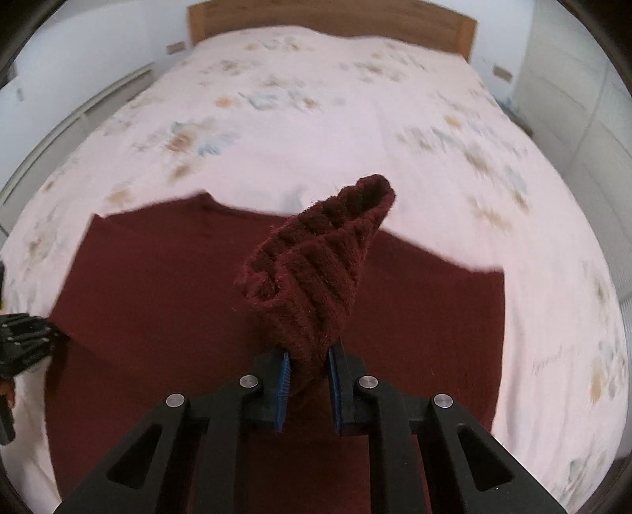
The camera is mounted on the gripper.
**Question:** Which one's further back, the raised cuff at pixel (316, 269) or the spot at (143, 300)?
**Answer:** The spot at (143, 300).

**Question:** Which one's further back, the spot at (439, 185) or the spot at (498, 252)?
**Answer:** The spot at (439, 185).

**Question:** Which one's further back, the spot at (166, 110) or the spot at (320, 133)?
**Answer:** The spot at (166, 110).

**Question:** Looking at this photo, what's the depth of the spot at (317, 449)? No need to be exact.
**Answer:** Roughly 5 inches.

**Question:** Quick check: how far is the raised cuff at pixel (316, 269) from the spot at (300, 440)? No need to be exact.
**Answer:** Roughly 5 inches.

**Question:** camera to the spot at (300, 440) distance pls
No need to be exact.
**Answer:** Roughly 6 inches.

